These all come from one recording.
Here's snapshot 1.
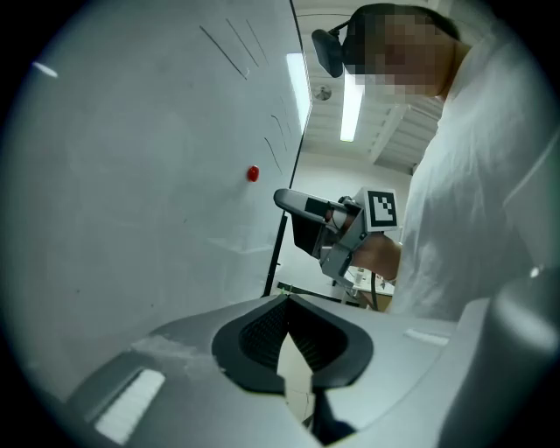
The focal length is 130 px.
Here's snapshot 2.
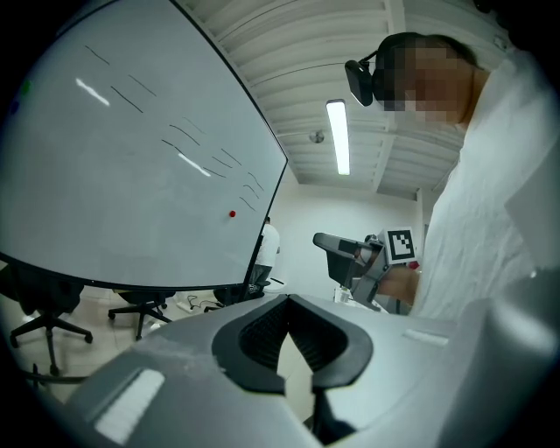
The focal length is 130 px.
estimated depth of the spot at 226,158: 50 cm.
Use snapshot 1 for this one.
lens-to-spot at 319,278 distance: 208 cm.
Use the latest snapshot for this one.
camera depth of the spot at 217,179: 49 cm.
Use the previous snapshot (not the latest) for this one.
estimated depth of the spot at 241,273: 26 cm.
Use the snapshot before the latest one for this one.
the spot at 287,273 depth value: 219 cm.
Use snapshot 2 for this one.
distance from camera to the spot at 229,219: 59 cm.
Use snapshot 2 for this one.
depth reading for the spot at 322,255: 233 cm.
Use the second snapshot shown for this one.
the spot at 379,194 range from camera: 235 cm.
